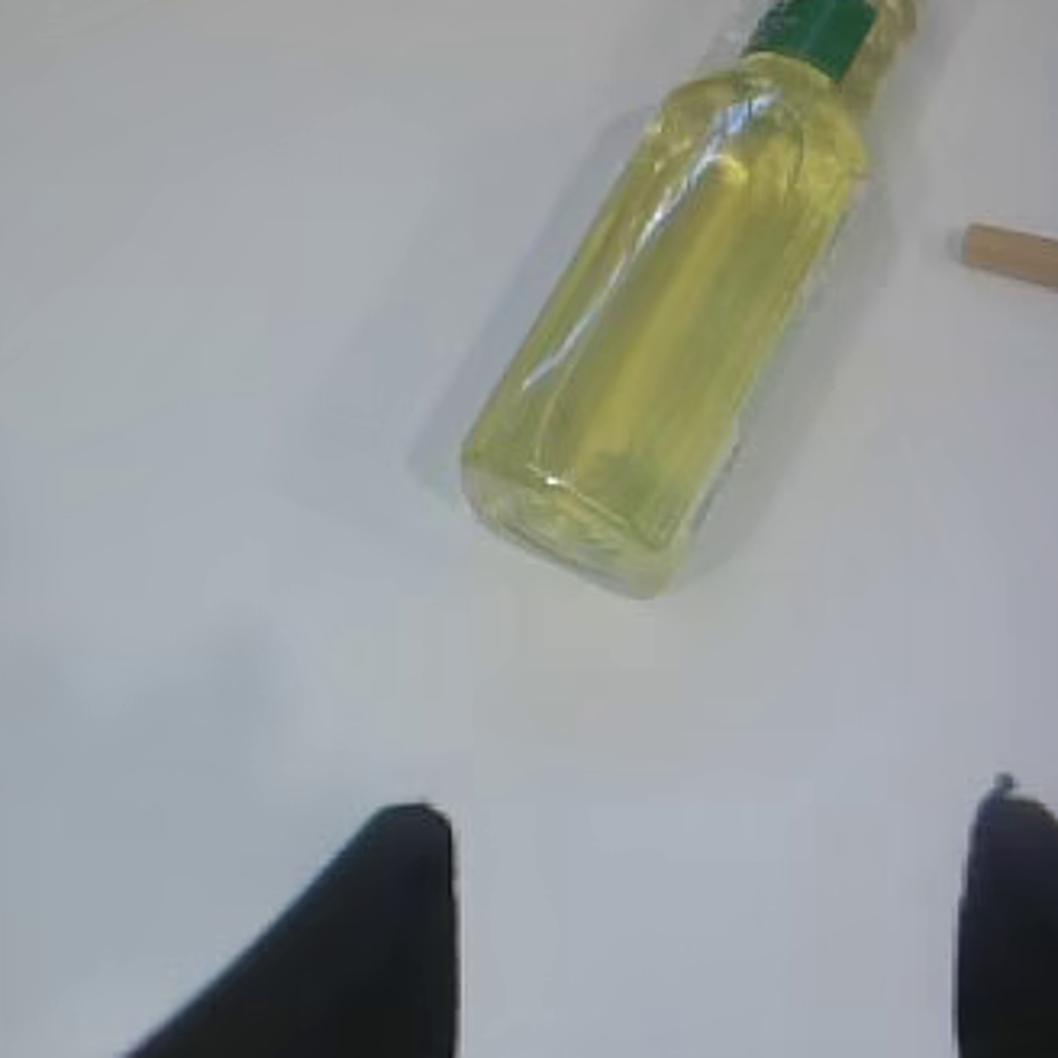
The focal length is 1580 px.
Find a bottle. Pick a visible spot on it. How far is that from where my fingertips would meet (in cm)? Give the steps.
Where the fingertips would meet: pixel (712, 911), depth: about 12.0 cm
Bottle: pixel (688, 269), depth: about 40.5 cm
Ahead = object depth - fingertip depth = 40.5 - 12.0 = 28.5 cm
Right of the fingertips: about -0.1 cm
Down from the fingertips: about -8.9 cm
Total distance = sqrt(ahead^2 + right^2 + down^2) = sqrt(28.5^2 + (-0.1)^2 + (-8.9)^2) = 29.9 cm
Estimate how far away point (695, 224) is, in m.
0.41
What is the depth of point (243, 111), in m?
0.48
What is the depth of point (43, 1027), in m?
0.39
